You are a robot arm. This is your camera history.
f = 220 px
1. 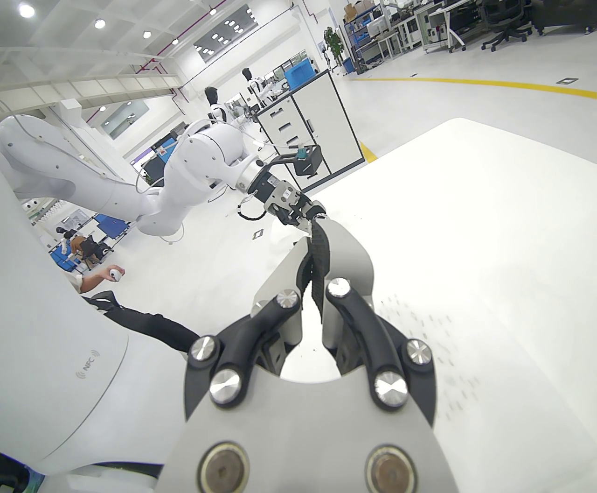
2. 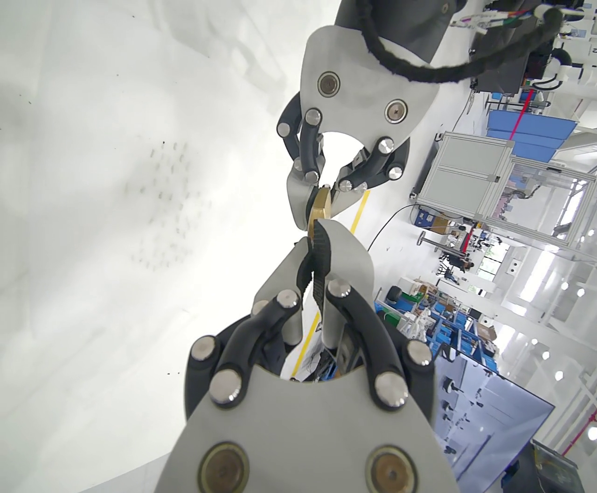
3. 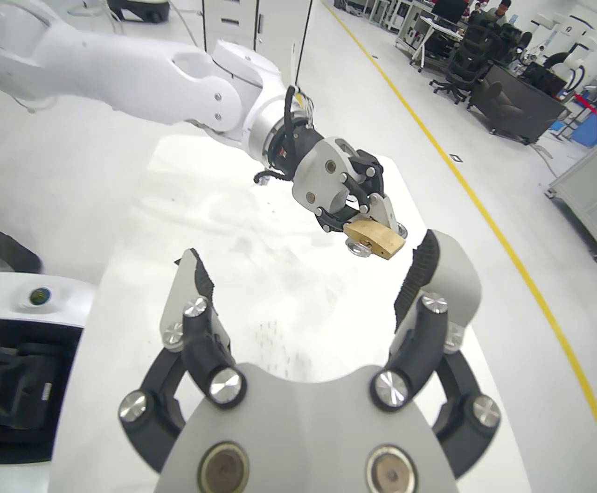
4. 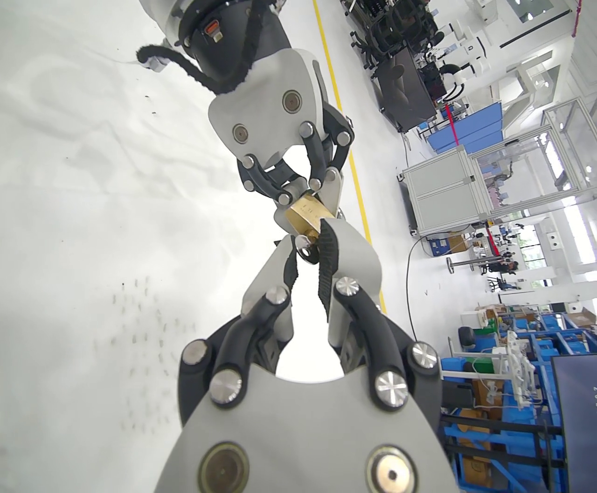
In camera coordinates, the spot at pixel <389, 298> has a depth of 2.0 meters.
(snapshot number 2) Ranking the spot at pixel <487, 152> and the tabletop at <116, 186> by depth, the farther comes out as the spot at pixel <487, 152>.
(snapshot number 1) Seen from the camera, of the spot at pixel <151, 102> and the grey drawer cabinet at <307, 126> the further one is the spot at pixel <151, 102>.
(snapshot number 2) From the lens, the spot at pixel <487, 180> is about 2.3 meters away.
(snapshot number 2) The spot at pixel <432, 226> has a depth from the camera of 3.1 meters.
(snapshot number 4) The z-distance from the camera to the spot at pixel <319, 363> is 0.4 meters.
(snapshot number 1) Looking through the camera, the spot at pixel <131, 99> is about 5.5 meters away.
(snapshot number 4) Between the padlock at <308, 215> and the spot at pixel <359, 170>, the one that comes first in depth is the padlock at <308, 215>.
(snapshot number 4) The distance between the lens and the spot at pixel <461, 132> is 5.4 meters.
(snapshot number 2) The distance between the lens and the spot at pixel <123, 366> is 0.3 meters.
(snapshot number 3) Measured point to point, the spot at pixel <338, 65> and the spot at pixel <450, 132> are 1.8 meters apart.
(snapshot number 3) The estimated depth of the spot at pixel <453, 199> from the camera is 1.8 meters.
